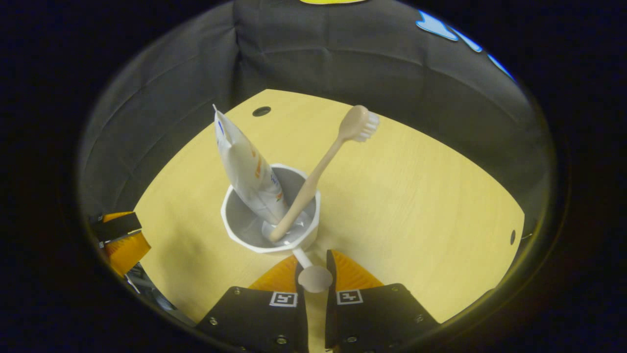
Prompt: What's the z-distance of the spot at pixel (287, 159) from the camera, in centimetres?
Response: 26.1 cm.

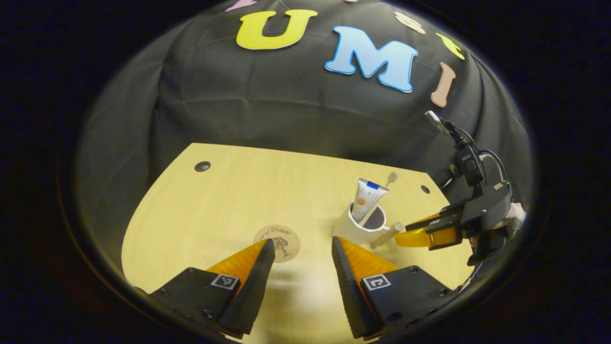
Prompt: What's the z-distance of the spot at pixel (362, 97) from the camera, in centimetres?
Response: 55.9 cm.

